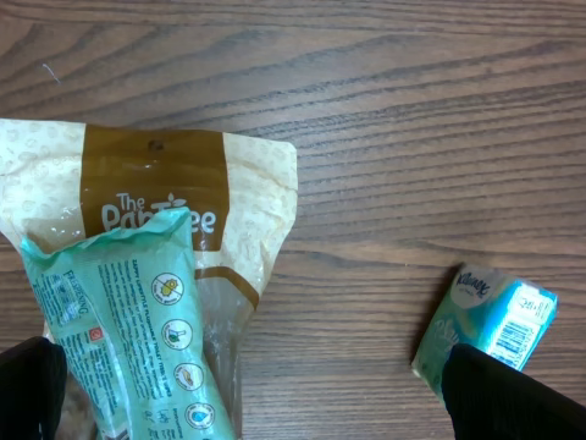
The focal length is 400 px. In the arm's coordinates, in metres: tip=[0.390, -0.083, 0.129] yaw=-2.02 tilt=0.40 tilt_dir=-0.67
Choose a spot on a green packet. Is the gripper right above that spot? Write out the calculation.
Green packet: pixel (115, 289)
Going straight down, the gripper lands at: (228, 274)
Gap right in the image ~ -0.046 m
Gap up in the image ~ 0.001 m
Image right, in the arm's axes = (cos(yaw), sin(yaw)) = (cos(-2.02), sin(-2.02)) = (-0.434, -0.901)
Image up, in the arm's axes = (-sin(yaw), cos(yaw)) = (0.901, -0.434)
Move = gap right * image right + gap up * image up = -0.046 * (-0.434, -0.901) + 0.001 * (0.901, -0.434) = (0.021, 0.041) m
Goal = tip + move = (0.390, -0.083) + (0.021, 0.041) = (0.411, -0.042) m
Length of the move = sqrt(0.021**2 + 0.041**2) = 0.046 m
Lined up (within 0.02 m)? 0.046 >= 0.02, so no
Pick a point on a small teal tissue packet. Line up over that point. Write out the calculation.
Small teal tissue packet: pixel (495, 315)
Going straight down, the gripper lands at: (228, 274)
Gap right in the image ~ 0.132 m
Gap up in the image ~ -0.018 m
Image right, in the arm's axes = (cos(yaw), sin(yaw)) = (cos(-2.02), sin(-2.02)) = (-0.434, -0.901)
Image up, in the arm's axes = (-sin(yaw), cos(yaw)) = (0.901, -0.434)
Move = gap right * image right + gap up * image up = 0.132 * (-0.434, -0.901) + (-0.018) * (0.901, -0.434) = (-0.074, -0.111) m
Goal = tip + move = (0.390, -0.083) + (-0.074, -0.111) = (0.316, -0.194) m
Length of the move = sqrt((-0.074)**2 + (-0.111)**2) = 0.133 m
Lined up to begin with (within 0.02 m)? 0.133 >= 0.02, so no
